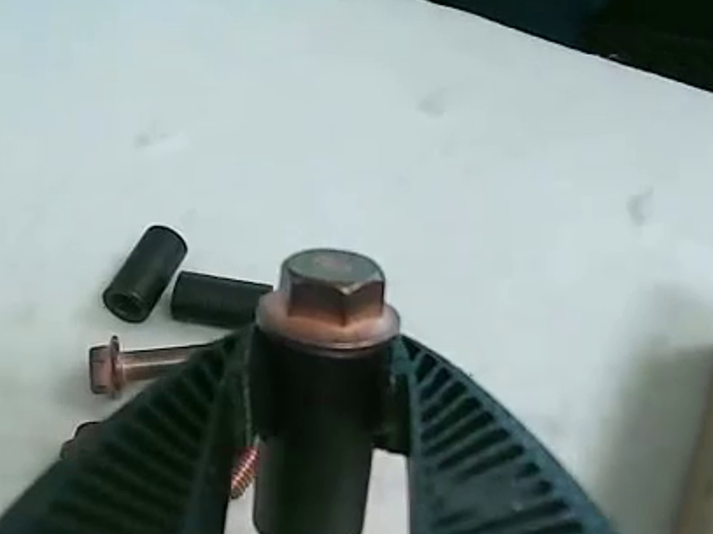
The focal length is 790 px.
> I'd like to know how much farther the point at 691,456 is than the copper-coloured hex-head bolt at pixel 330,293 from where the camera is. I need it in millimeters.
157 millimeters
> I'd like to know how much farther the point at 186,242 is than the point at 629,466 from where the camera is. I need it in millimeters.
48 millimeters
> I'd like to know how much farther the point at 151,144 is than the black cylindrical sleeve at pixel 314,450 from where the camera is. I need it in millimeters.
232 millimeters
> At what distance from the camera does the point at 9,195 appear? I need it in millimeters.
328 millimeters
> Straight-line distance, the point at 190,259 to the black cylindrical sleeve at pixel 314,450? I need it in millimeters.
197 millimeters
